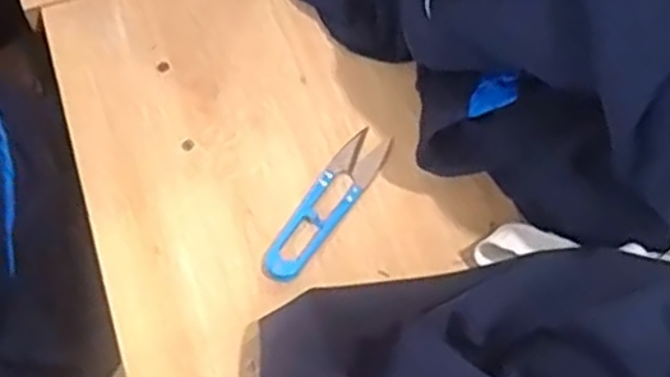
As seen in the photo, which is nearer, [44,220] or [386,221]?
[386,221]

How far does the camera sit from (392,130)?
0.53 meters

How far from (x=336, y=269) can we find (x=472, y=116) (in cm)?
12.1

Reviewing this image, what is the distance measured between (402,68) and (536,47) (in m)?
0.15

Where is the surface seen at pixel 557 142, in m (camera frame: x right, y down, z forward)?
(0.120, -0.025, 0.430)

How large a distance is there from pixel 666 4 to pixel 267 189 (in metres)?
0.26

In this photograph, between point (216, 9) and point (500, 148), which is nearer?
point (500, 148)

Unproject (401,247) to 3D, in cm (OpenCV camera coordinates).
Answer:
(4.1, 3.6, 49.0)

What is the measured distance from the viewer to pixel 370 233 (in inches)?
19.47

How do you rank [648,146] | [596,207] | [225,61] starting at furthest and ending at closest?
[225,61] → [596,207] → [648,146]

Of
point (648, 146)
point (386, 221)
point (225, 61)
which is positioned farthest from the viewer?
point (225, 61)

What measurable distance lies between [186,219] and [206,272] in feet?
0.13

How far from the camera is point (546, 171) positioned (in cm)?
43.9

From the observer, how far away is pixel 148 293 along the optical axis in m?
0.47

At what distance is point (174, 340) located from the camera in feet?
1.50

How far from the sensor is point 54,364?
22.94 inches

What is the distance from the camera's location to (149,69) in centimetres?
54.7

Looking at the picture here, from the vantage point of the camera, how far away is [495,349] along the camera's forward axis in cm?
43.7

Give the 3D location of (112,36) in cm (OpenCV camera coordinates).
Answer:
(-15.6, -10.7, 55.9)

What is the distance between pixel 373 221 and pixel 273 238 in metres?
0.06

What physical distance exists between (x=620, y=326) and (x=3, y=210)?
0.40 meters

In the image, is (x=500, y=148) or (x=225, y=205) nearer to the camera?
(x=500, y=148)

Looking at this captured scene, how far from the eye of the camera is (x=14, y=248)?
1.818ft
